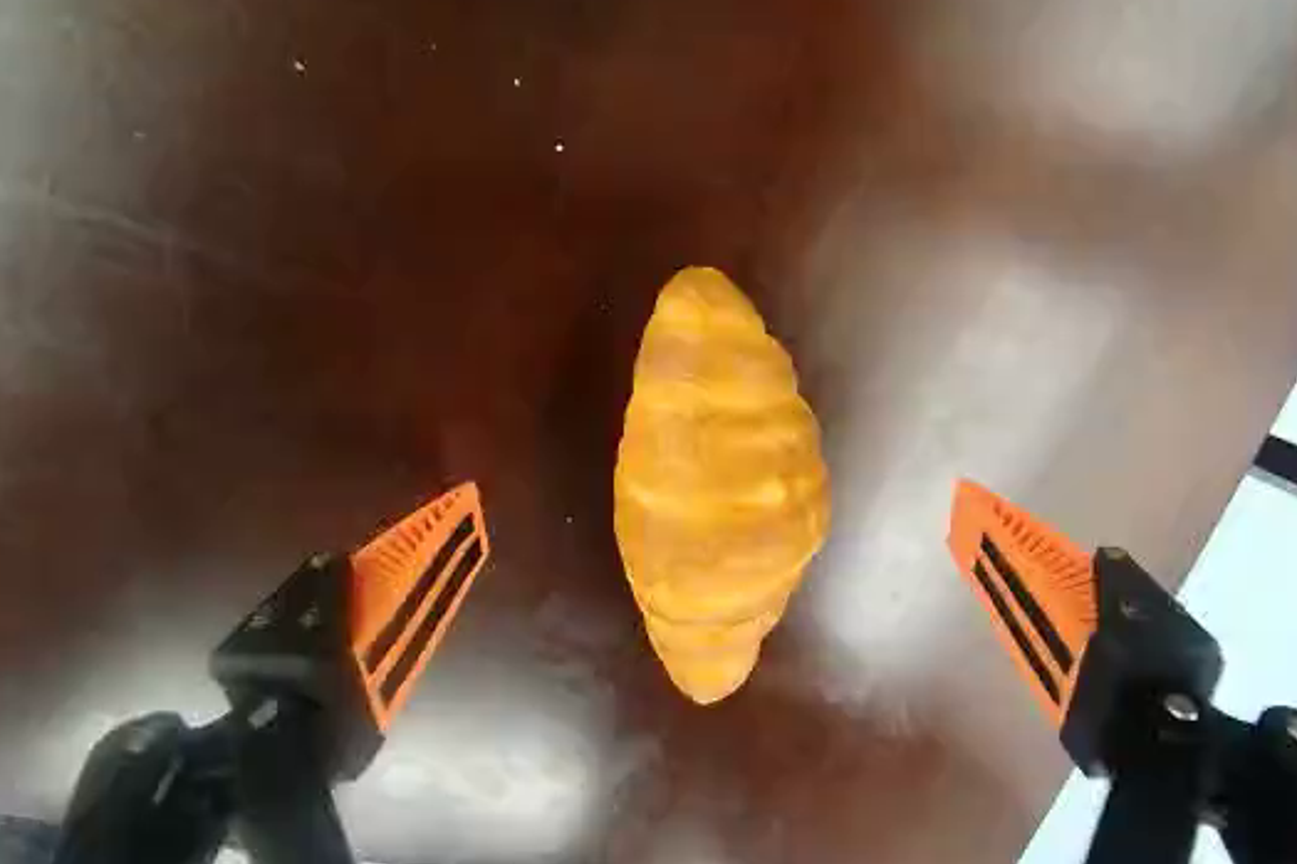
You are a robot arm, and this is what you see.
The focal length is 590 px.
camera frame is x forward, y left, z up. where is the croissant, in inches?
(6.4, -0.1, -1.1)
